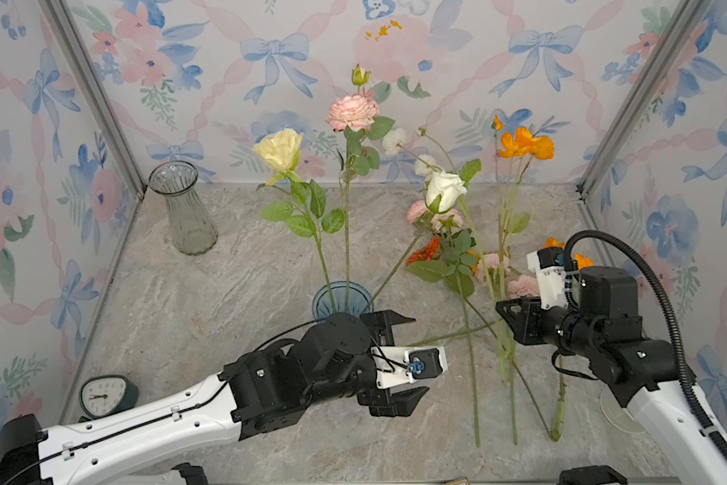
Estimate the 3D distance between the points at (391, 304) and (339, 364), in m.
0.542
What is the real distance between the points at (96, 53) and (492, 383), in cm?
104.2
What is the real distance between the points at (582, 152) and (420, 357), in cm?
90.3
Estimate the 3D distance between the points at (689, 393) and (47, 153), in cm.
105.2
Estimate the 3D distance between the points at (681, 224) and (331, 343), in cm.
83.4
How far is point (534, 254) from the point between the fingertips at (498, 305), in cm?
12.0
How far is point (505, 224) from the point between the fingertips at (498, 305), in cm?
14.8
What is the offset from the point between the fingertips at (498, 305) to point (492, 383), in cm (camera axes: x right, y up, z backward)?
2.6, -16.6, -10.9
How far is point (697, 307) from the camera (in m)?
0.902
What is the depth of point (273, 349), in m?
0.556
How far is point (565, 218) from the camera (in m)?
1.175
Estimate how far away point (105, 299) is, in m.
1.073
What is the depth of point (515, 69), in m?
1.014
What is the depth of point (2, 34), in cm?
77.6
